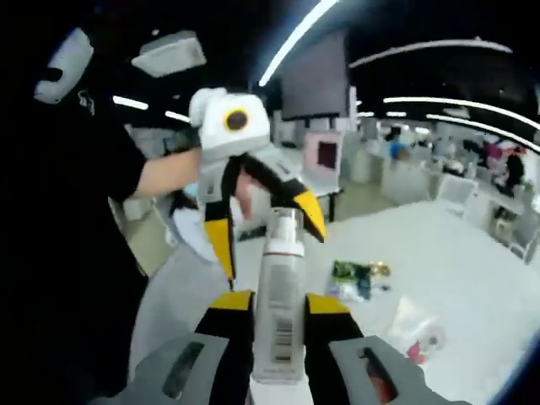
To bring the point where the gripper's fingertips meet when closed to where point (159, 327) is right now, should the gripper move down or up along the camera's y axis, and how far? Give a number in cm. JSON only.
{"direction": "down", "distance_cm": 13.6}

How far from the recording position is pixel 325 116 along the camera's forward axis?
23.13 inches

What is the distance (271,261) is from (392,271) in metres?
0.510

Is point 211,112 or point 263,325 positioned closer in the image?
point 263,325

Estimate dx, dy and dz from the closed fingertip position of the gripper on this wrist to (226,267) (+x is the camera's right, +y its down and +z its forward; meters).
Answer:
(-0.053, -0.011, 0.002)

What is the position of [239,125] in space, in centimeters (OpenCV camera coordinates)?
(-4.1, -8.4, 15.8)

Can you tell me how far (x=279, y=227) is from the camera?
119mm

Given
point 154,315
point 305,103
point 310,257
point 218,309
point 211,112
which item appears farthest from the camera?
point 305,103

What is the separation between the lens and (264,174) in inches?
7.27

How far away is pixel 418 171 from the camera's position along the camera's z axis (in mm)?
1976

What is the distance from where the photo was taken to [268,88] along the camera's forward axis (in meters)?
3.492

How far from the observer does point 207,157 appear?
0.574 feet

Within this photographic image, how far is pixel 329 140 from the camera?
72.4 centimetres

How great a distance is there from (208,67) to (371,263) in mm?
3693

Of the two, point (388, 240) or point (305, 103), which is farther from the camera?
point (305, 103)

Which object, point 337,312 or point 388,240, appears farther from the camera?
point 388,240

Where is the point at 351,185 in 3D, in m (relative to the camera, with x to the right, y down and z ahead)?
(1.452, -0.533, 3.465)

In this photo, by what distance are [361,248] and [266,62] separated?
11.755ft

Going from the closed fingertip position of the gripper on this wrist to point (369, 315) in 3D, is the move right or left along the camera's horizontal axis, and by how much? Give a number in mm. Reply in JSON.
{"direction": "right", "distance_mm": 193}

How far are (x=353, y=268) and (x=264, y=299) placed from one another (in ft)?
1.540

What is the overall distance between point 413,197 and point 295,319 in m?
2.886

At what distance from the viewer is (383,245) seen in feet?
1.863

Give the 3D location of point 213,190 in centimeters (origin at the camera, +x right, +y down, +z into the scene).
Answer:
(-6.5, -2.0, 16.1)

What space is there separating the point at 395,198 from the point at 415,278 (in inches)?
102.70

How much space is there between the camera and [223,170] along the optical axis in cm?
17.6

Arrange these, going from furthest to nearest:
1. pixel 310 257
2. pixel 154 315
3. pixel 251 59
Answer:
pixel 251 59, pixel 310 257, pixel 154 315

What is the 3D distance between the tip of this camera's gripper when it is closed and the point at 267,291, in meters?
0.042
